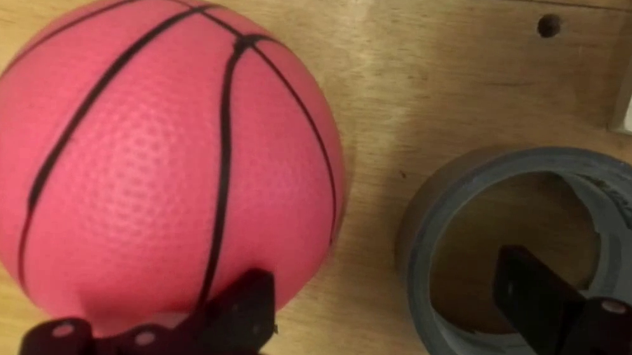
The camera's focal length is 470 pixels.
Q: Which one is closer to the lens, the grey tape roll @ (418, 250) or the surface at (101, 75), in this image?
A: the surface at (101, 75)
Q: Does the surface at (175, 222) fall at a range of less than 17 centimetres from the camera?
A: yes
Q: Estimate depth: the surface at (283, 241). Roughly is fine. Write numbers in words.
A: fourteen centimetres
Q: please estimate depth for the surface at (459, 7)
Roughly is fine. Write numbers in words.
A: twenty centimetres
